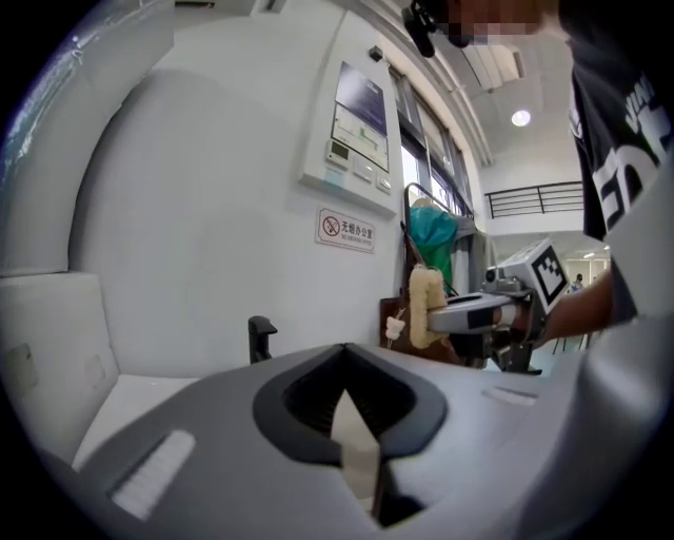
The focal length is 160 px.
Please compute the straight-line distance between the spot at (365, 272) and the spot at (210, 320).
1) 100.3 centimetres
2) 51.0 centimetres
3) 25.9 centimetres
2)
Please compute the straight-line distance between the spot at (442, 170) and the spot at (308, 330).
1) 253.1 centimetres
2) 162.3 centimetres
1)
Please compute the straight-line distance between the spot at (200, 361) and the spot at (289, 228).
1) 76.0 centimetres
2) 42.1 centimetres
2)
Compared with the spot at (365, 272), is the spot at (212, 370) closer to the camera?
1) Yes
2) No
1)
ok so the spot at (308, 330) and the spot at (442, 170), which one is further away from the camera in this shot
1) the spot at (442, 170)
2) the spot at (308, 330)
1)
What distance separates the spot at (200, 361) from the camera?
1) 8.6 centimetres
2) 15.8 centimetres
3) 52.9 centimetres
4) 28.9 centimetres
4)
